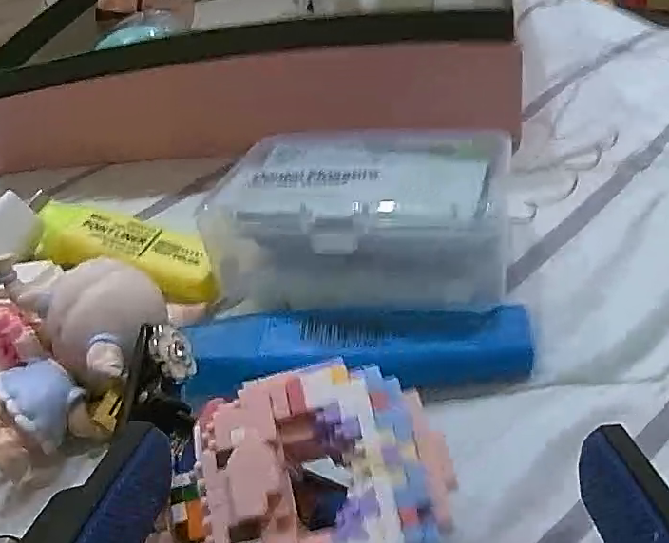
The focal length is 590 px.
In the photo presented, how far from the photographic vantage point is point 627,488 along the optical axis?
3.32 inches

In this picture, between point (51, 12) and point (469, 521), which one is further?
point (51, 12)

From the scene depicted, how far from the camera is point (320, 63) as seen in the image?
213 mm

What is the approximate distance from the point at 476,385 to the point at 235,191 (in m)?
0.089

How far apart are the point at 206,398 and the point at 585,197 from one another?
0.471 ft

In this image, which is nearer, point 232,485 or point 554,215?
point 232,485

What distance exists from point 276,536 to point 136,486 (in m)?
0.027

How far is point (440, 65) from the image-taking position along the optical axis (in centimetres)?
20.3

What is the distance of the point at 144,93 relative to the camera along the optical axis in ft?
0.775

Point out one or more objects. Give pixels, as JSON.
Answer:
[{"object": "pink block-built model", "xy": [326, 509]}]

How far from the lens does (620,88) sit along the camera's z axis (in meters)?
0.239

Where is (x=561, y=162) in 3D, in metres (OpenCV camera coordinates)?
(0.086, -0.042, 0.209)

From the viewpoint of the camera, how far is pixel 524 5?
1.036ft

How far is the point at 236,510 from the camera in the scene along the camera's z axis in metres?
0.102

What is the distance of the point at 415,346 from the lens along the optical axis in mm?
150

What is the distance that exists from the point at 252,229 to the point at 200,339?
0.035m

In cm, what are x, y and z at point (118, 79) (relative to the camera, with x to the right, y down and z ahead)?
(-9.4, -8.3, 23.3)

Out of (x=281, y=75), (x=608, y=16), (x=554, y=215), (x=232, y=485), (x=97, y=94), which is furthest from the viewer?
(x=608, y=16)
